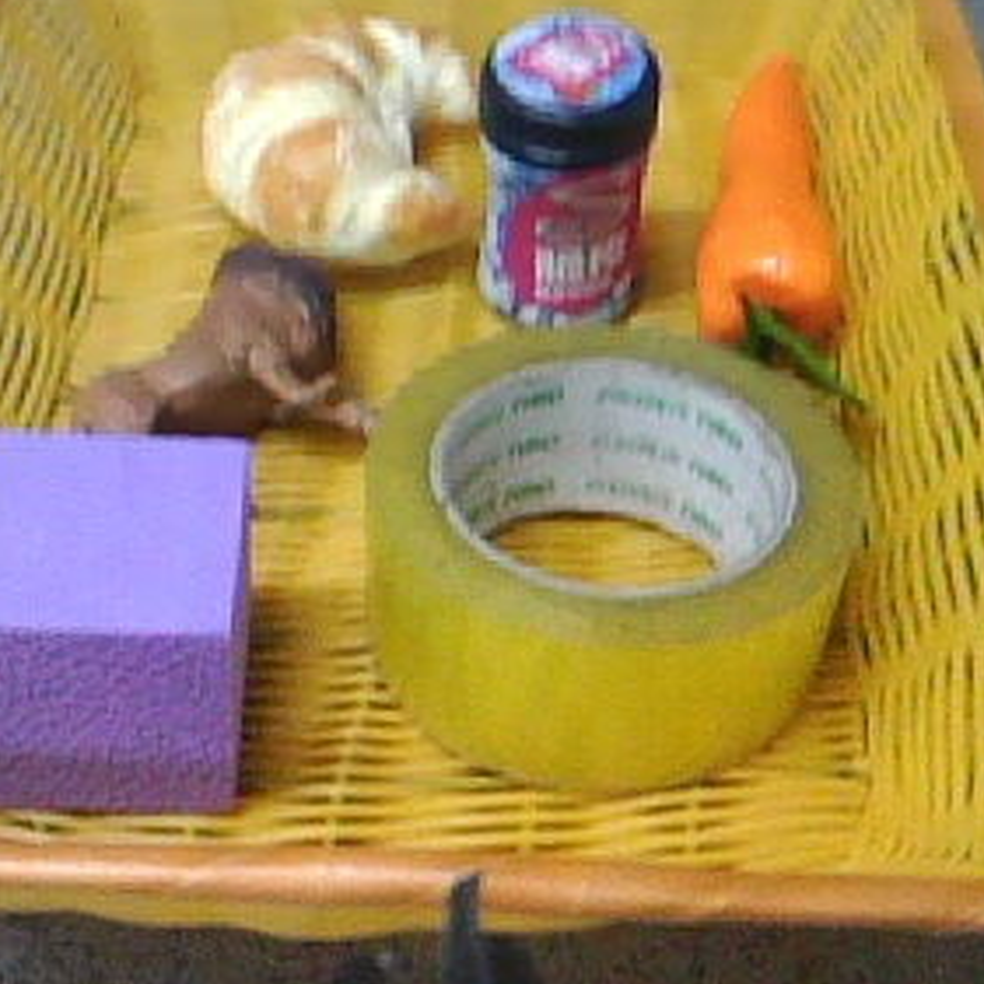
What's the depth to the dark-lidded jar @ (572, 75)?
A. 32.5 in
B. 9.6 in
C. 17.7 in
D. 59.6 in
C
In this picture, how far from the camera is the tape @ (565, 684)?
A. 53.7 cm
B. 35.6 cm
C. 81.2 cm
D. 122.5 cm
B
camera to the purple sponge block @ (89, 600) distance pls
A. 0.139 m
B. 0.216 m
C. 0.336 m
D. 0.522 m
C
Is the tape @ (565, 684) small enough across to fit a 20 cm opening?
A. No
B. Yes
B
